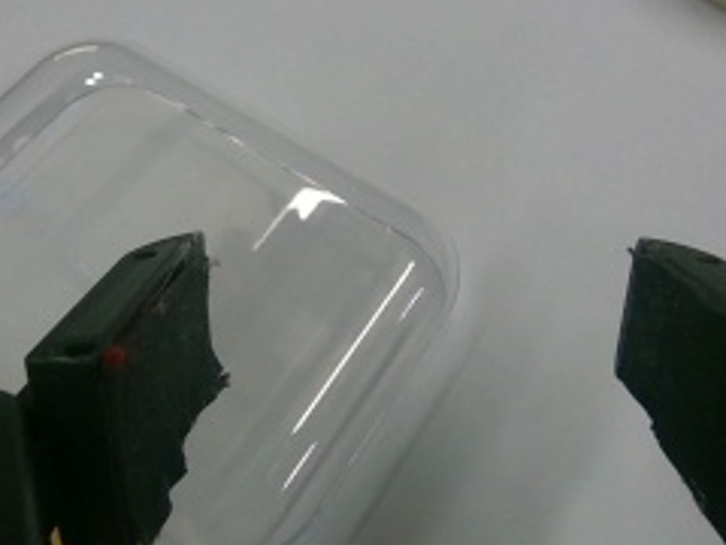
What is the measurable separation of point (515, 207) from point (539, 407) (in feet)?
0.18

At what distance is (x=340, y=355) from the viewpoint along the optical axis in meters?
0.17

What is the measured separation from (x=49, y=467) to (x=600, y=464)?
12.4 cm

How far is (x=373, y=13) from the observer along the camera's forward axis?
211mm

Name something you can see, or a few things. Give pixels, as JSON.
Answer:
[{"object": "clear lid", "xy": [77, 198]}]

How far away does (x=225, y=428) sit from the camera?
15.8 cm

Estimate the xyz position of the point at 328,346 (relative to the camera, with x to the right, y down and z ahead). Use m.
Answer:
(-0.009, 0.019, 0.166)

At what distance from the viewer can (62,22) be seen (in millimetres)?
211

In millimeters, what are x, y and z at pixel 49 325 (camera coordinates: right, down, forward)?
(-81, 14, 168)

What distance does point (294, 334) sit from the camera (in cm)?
16.7

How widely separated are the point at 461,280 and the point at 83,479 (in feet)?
0.39

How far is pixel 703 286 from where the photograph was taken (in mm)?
83

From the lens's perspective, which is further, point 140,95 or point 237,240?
point 140,95

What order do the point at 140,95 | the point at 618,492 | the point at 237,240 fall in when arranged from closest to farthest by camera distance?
the point at 618,492, the point at 237,240, the point at 140,95

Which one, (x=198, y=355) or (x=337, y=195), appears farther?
(x=337, y=195)

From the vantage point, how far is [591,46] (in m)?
0.20

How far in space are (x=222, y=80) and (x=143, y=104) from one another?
2.5 centimetres

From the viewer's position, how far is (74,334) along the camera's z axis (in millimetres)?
72
